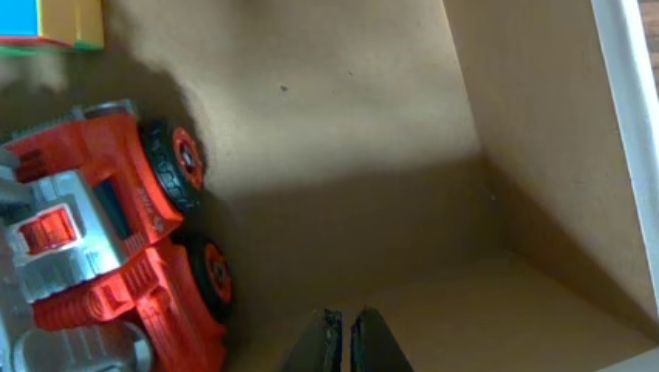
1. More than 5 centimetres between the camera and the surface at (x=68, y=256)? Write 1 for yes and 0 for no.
1
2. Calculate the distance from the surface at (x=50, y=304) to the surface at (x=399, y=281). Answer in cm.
12.5 centimetres
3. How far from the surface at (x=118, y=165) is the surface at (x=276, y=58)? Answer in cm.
7.4 centimetres
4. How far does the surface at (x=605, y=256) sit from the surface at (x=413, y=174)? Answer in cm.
8.5 centimetres
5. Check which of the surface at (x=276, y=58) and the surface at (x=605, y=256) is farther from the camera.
the surface at (x=276, y=58)
